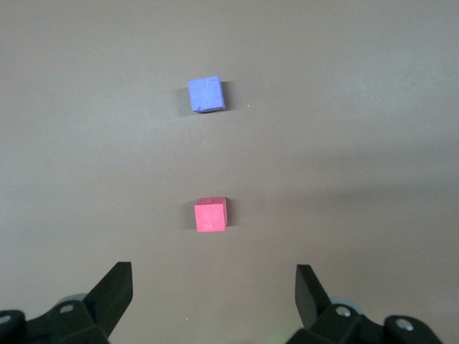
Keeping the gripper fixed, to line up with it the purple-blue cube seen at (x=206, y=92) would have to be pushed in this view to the right.
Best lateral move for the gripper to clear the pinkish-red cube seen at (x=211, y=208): right.
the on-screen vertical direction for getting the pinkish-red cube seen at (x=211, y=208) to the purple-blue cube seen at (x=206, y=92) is up
